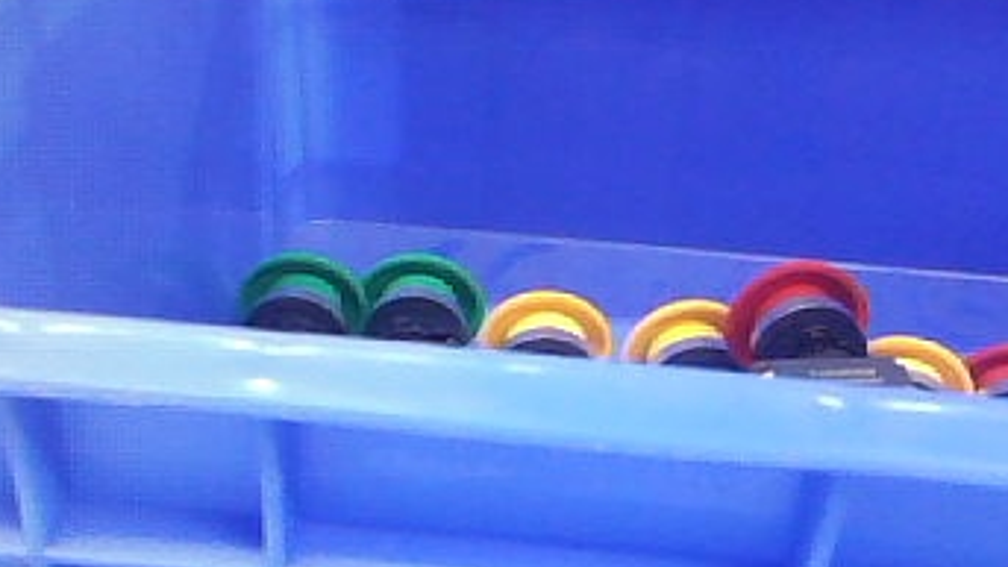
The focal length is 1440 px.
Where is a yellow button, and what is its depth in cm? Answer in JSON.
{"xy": [542, 321], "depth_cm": 40.8}
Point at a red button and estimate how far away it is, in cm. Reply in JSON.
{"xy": [797, 309], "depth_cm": 38.4}
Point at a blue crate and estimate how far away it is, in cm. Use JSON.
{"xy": [459, 392], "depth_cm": 16.1}
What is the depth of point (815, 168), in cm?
47.5
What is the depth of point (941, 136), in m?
0.465
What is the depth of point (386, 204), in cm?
49.5
